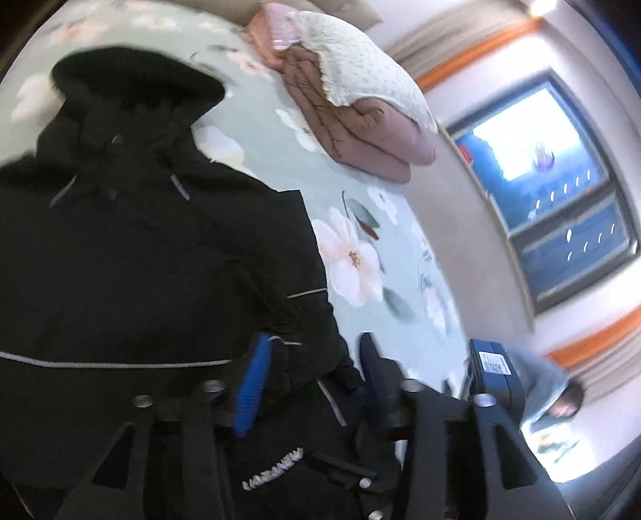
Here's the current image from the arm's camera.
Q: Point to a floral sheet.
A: (361,256)
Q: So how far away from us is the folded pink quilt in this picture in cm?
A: approximately 58.9 centimeters
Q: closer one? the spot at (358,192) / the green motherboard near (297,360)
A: I'd need a view that shows the green motherboard, and this one doesn't.
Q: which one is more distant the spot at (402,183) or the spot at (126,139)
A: the spot at (402,183)
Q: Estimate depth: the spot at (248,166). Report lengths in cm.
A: approximately 36.7 centimeters
